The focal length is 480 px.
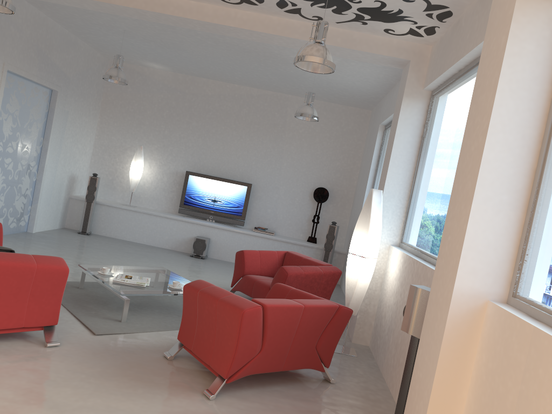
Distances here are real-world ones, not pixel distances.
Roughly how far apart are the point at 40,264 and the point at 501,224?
325cm

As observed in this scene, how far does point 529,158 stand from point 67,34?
25.6 feet

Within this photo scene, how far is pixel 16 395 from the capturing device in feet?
9.77

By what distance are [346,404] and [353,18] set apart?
3.78m

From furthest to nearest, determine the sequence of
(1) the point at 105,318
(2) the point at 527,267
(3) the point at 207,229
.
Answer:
(3) the point at 207,229 → (1) the point at 105,318 → (2) the point at 527,267

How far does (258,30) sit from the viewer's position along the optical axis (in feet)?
18.0

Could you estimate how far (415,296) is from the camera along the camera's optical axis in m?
3.24

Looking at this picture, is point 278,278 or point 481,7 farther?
point 278,278

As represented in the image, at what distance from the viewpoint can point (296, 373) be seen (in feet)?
14.0

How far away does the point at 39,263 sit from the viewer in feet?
12.1

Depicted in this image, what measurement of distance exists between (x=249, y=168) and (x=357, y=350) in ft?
17.5

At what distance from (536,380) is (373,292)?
3448 millimetres

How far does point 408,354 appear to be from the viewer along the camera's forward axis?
328 centimetres

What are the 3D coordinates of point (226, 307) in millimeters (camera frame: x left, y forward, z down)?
(363, 3518, 740)

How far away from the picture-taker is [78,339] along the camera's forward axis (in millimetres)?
4035

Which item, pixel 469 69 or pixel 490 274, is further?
pixel 469 69

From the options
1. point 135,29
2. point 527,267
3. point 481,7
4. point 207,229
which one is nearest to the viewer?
point 527,267

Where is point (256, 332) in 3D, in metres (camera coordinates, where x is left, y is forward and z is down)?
(0.14, 3.51, 0.92)

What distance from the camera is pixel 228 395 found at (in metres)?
3.55

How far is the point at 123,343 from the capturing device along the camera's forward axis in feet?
13.6

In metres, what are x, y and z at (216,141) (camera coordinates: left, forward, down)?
(1.23, 9.84, -1.35)

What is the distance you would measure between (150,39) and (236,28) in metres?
2.60
